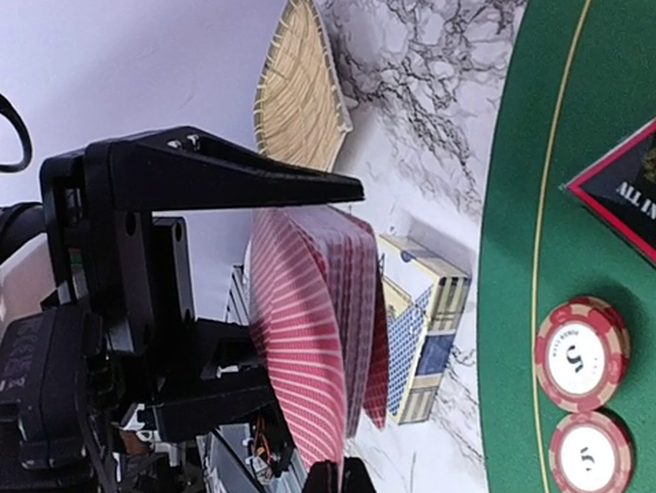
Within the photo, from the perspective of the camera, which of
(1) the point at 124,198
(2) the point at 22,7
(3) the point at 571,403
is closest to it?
(1) the point at 124,198

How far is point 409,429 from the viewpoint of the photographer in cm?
26.9

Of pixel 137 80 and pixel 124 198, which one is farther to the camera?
pixel 137 80

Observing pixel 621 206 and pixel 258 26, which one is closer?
pixel 621 206

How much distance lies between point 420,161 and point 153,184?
18.1 cm

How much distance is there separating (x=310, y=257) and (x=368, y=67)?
26.0 cm

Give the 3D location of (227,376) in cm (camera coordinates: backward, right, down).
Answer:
(-16.8, -3.7, 4.8)

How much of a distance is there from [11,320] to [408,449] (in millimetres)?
234

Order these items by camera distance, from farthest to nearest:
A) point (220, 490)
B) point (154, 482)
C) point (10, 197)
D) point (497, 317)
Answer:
point (154, 482) → point (220, 490) → point (10, 197) → point (497, 317)

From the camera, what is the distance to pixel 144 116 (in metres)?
0.532

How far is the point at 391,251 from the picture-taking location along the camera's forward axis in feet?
0.861

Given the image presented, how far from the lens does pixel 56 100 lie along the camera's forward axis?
479 mm

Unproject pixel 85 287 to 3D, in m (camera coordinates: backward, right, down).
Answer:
(-0.138, -0.078, 0.013)

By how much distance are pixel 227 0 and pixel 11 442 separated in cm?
53.7

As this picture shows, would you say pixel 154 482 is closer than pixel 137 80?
No

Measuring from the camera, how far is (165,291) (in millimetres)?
187

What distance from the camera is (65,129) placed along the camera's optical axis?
500mm

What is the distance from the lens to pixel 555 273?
17.8 cm

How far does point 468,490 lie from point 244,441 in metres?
0.443

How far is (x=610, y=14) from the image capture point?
0.148 metres

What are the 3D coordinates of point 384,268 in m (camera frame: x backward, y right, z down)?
(-0.269, 0.033, 0.013)

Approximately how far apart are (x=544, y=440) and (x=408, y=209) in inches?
6.22

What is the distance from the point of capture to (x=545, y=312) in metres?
0.182
